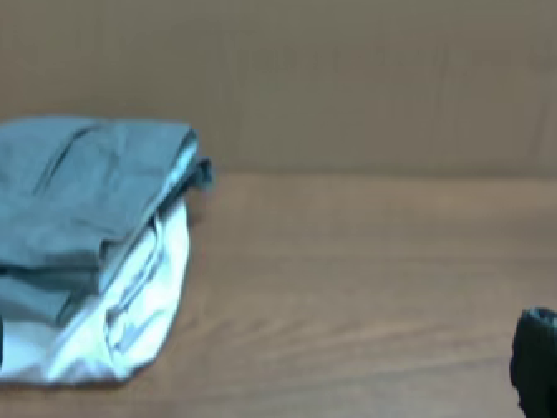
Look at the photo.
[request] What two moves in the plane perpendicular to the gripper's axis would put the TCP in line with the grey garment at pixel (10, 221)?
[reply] 193 mm to the left, then 168 mm down
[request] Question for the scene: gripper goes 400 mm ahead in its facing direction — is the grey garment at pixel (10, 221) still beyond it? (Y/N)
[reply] N
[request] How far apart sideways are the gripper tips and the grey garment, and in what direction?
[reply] 193 mm to the left
